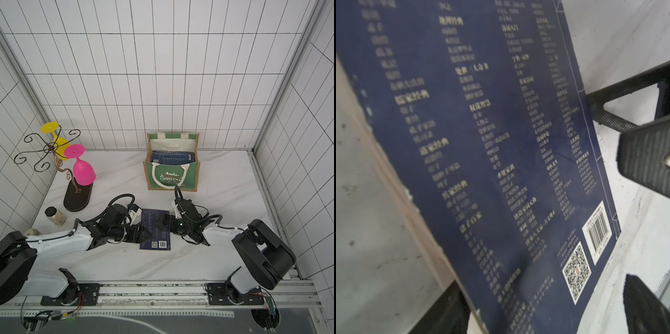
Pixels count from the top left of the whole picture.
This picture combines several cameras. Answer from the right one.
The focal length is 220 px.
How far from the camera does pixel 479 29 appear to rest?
9.8 cm

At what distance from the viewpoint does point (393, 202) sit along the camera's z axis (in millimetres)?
106

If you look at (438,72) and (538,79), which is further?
(538,79)

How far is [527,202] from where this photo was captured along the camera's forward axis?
0.111 metres

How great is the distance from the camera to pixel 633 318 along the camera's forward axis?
0.250 feet

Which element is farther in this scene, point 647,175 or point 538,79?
point 538,79

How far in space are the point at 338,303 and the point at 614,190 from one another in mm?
187

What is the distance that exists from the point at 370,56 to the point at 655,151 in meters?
0.096

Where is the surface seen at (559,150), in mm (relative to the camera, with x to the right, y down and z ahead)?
(35, -9, 130)

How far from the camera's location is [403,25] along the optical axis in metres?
0.080

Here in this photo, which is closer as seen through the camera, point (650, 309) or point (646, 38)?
point (650, 309)

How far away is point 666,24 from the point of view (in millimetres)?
228

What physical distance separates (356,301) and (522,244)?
0.224 ft

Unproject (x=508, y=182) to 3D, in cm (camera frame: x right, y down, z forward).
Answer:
(0.4, 0.6, 10.4)

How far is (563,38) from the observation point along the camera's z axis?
13.8cm

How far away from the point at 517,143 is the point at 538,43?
0.189 feet

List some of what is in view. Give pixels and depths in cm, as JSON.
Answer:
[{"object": "navy blue paperback", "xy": [489, 131], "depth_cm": 9.9}]

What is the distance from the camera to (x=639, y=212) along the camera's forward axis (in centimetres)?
21.2
